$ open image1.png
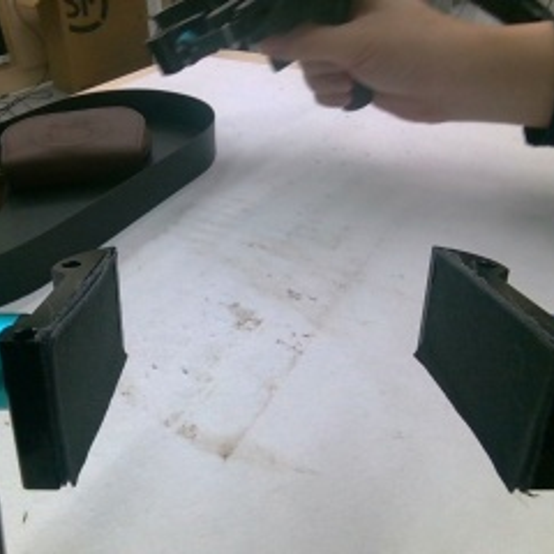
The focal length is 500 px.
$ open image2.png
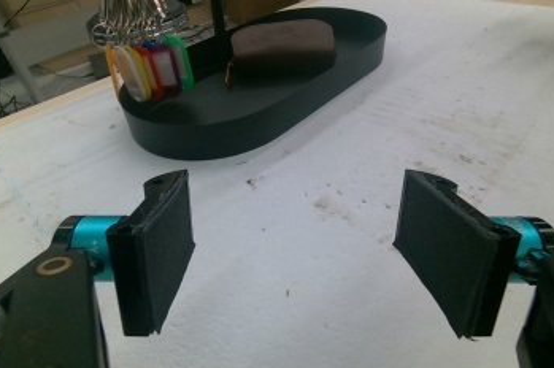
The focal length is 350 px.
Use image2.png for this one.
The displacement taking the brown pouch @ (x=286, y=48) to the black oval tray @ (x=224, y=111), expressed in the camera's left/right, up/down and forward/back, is 5.7 centimetres left, 6.9 centimetres down and 2.8 centimetres back.
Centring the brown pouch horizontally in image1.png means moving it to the right.
